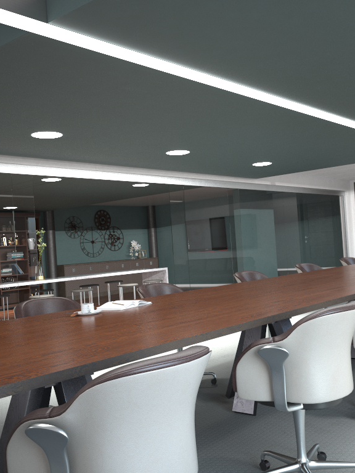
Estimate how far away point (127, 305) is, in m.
3.11
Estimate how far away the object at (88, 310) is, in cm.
286.1
